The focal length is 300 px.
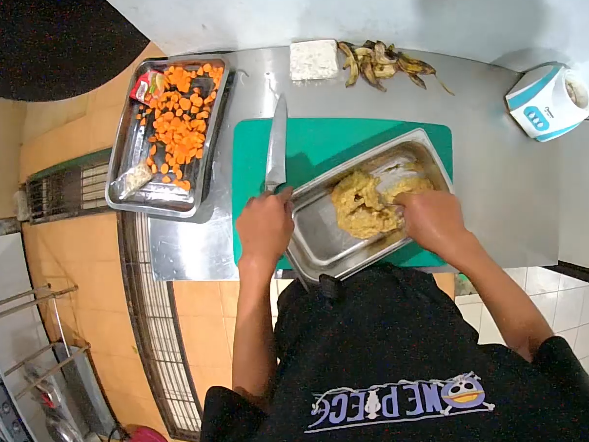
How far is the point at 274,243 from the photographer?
429 mm

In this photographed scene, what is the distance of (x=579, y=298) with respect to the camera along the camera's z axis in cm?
114.8

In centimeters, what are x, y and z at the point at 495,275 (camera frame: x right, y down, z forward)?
(26.7, 7.0, 33.2)

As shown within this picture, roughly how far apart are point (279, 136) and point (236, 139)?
3.46 inches

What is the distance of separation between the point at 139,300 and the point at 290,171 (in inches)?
52.70

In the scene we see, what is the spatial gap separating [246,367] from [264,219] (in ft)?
0.713

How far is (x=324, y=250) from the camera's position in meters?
0.583

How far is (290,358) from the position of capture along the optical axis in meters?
0.385

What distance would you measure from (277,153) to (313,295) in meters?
0.281

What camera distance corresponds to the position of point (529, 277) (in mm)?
1244

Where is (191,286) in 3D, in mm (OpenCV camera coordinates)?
(-519, 302, 1390)

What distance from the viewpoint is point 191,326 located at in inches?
55.51

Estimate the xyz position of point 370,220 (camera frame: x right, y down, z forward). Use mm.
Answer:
(144, -2, 556)

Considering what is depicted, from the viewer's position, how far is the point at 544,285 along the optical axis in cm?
122.3

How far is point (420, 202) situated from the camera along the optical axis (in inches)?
16.52

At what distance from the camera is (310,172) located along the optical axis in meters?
0.574

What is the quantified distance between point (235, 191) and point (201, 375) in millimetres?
1217
